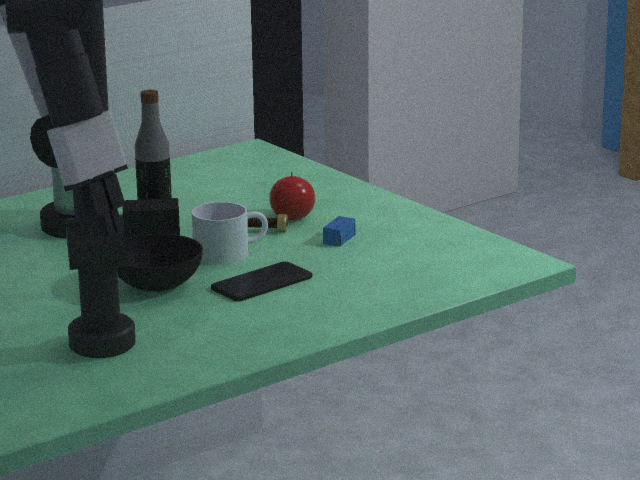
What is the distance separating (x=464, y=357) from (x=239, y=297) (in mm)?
1485

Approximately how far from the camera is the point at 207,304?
2.62m

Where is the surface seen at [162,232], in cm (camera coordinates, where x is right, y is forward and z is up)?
(-26.6, 286.6, 1.3)

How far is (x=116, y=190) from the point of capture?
1.93 meters

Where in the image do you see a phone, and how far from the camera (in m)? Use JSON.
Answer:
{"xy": [261, 281], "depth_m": 2.685}

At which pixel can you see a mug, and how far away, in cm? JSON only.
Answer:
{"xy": [224, 231], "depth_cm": 275.8}

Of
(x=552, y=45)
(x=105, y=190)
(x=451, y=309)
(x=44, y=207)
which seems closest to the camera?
(x=105, y=190)

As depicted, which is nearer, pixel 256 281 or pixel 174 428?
pixel 256 281

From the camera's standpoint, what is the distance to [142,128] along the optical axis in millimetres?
2912

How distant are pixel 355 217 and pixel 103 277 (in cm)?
67.7

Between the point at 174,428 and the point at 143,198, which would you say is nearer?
the point at 143,198

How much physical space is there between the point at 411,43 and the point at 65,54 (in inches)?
114.05

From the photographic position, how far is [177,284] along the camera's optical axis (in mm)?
2658

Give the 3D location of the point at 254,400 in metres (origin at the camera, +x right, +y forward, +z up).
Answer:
(-0.141, 3.646, -0.345)

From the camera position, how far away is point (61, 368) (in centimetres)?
241.2

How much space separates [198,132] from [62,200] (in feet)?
1.71

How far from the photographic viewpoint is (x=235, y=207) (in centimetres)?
282.7

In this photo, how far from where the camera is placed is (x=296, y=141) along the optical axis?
184.54 inches

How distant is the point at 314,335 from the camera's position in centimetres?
250.8
